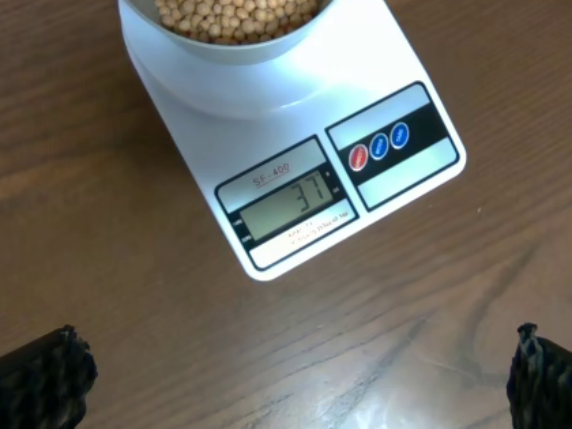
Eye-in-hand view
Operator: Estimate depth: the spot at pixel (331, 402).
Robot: 26.4 centimetres
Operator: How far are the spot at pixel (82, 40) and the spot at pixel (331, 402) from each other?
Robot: 27.0 centimetres
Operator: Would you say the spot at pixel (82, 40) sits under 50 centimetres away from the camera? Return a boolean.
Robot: true
